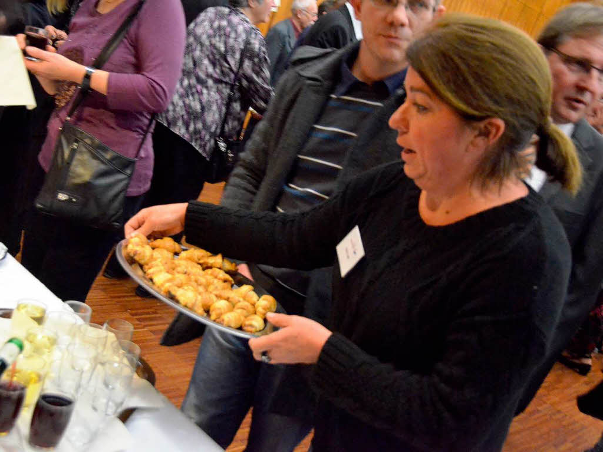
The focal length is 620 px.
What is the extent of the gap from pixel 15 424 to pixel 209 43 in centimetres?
228

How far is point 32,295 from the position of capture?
1550mm

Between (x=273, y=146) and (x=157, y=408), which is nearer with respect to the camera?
(x=157, y=408)

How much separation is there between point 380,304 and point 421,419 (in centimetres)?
22

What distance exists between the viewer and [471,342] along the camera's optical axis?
990mm

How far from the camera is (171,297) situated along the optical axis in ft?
4.56

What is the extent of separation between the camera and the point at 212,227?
1.55m

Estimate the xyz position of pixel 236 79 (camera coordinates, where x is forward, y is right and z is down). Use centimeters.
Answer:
(306, -32, -72)

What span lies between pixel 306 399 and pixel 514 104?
3.04 ft

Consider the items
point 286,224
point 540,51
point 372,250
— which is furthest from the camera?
point 286,224

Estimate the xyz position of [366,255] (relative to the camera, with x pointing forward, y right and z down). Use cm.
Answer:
(122, 13, 6)

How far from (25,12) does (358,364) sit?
7.41 feet

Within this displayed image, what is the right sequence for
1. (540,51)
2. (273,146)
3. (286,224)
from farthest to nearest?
(273,146) → (286,224) → (540,51)

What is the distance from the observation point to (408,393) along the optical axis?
1.05 meters

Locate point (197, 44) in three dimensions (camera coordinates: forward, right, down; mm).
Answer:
(2978, -500, -875)

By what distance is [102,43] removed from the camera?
205cm

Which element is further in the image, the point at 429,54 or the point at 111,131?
the point at 111,131

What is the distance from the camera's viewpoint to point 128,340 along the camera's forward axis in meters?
1.29

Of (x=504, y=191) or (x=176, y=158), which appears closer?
(x=504, y=191)

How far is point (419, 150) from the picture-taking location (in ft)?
3.53

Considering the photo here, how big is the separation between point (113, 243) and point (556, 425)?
306 centimetres

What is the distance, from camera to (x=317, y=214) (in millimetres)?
1447

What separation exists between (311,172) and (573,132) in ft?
2.56
